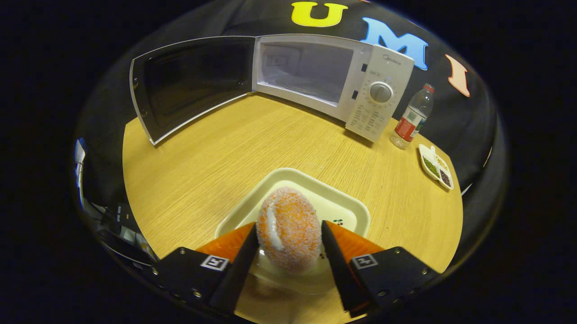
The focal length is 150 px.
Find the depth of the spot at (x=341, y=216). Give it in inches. 6.8 inches
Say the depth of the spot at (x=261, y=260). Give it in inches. 4.8 inches
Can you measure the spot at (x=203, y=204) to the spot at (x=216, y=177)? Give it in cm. 4.9 centimetres
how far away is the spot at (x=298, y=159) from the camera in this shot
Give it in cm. 23.6 centimetres
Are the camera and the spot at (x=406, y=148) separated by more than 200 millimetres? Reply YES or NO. YES
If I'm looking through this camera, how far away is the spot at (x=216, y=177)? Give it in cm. 19.0 centimetres
